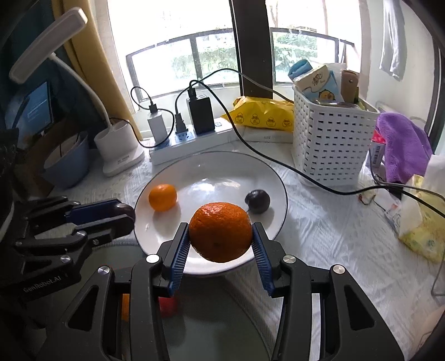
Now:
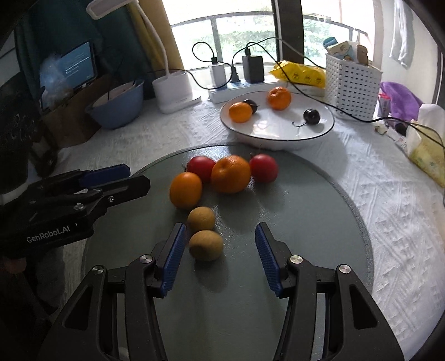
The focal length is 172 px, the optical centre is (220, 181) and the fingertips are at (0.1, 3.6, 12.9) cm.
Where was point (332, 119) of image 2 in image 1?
[286, 203]
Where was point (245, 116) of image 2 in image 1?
[167, 204]
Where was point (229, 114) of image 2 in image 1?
[149, 201]
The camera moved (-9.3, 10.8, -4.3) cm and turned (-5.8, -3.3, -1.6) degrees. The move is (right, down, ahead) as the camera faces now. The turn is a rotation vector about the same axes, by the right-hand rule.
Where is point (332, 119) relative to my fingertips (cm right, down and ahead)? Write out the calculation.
Match in image 1: (286, 203)
Lens distortion: too large to triangulate
Depth by eye ~ 19.9 cm
Right of the camera ~ 16.4 cm
Down from the camera ~ -9.1 cm
From the fingertips = (right, down, depth) - fingertips = (16.4, -9.1, 19.9) - (0.1, 3.6, 12.9) = (16.3, -12.7, 7.0) cm
Would the fingertips close on that exact spot? no
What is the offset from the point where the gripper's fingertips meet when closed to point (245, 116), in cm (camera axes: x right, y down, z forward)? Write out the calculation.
Match in image 1: (167, 204)
Lens distortion: too large to triangulate
Depth by eye ~ 25.1 cm
Right of the camera ~ 3.9 cm
Down from the camera ~ -10.1 cm
From the fingertips = (right, down, depth) - fingertips = (3.9, -10.1, 25.1) - (0.1, 3.6, 12.9) = (3.8, -13.7, 12.2) cm
Would the fingertips close on that exact spot? no
